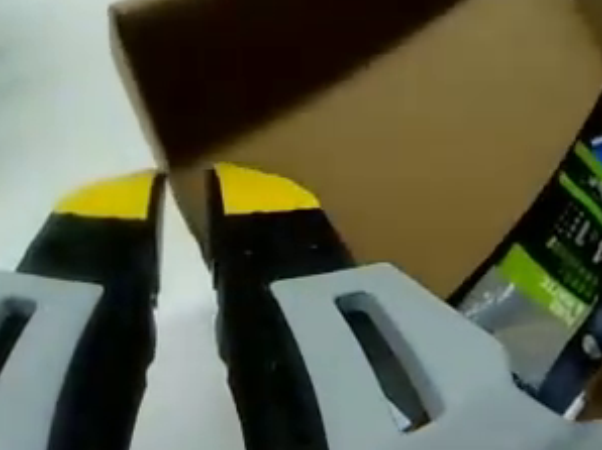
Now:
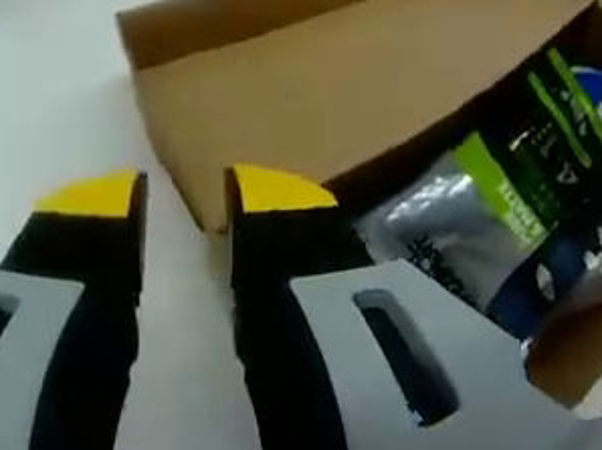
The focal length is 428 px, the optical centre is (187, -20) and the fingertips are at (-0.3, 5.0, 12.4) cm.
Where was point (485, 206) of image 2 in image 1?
[531, 302]
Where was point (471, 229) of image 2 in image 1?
[519, 325]
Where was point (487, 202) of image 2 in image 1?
[532, 299]
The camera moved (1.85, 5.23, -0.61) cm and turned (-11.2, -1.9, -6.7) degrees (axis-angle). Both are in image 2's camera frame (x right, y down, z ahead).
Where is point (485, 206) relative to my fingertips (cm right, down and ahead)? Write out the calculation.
Same point in image 1: (531, 302)
Lens distortion: too large to triangulate
Depth: about 14.5 cm
Right of the camera: about 14.2 cm
Down from the camera: about 10.8 cm
From the fingertips = (right, down, depth) - fingertips = (14.2, 10.8, 14.5) - (-0.3, 5.0, 12.4) = (14.5, 5.8, 2.1) cm
Would the fingertips close on that exact spot? no
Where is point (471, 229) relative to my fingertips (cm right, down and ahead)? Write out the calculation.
Same point in image 1: (519, 325)
Lens distortion: too large to triangulate
Depth: about 14.0 cm
Right of the camera: about 13.2 cm
Down from the camera: about 11.5 cm
From the fingertips = (right, down, depth) - fingertips = (13.2, 11.5, 14.0) - (-0.3, 5.0, 12.4) = (13.5, 6.5, 1.6) cm
Would the fingertips close on that exact spot? no
